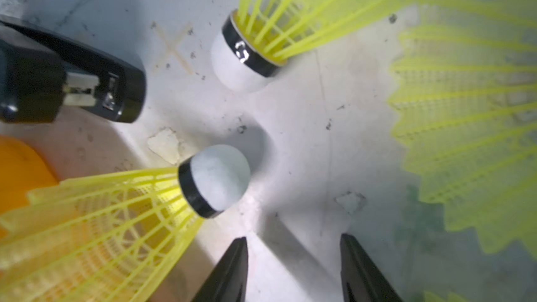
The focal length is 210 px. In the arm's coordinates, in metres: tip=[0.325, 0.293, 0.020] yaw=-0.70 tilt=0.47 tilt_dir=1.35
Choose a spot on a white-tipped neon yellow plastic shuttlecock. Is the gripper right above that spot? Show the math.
White-tipped neon yellow plastic shuttlecock: at (489, 98)
Going straight down, the gripper lands at: (292, 233)
Gap right in the image ≈ 0.077 m
Gap up in the image ≈ 0.061 m
Image right, in the arm's axes = (cos(yaw), sin(yaw)) = (cos(-0.70), sin(-0.70)) = (0.765, -0.644)
Image up, in the arm's axes = (-sin(yaw), cos(yaw)) = (0.644, 0.765)
Move = gap right × image right + gap up × image up = 0.077 × (0.765, -0.644) + 0.061 × (0.644, 0.765) = (0.098, -0.003) m
New position = tip + move = (0.325, 0.293) + (0.098, -0.003) = (0.423, 0.290) m
Length of the move = √(0.098² + (-0.003)²) = 0.098 m
Lined up (within 0.02 m)? 0.098 ≥ 0.02, so no
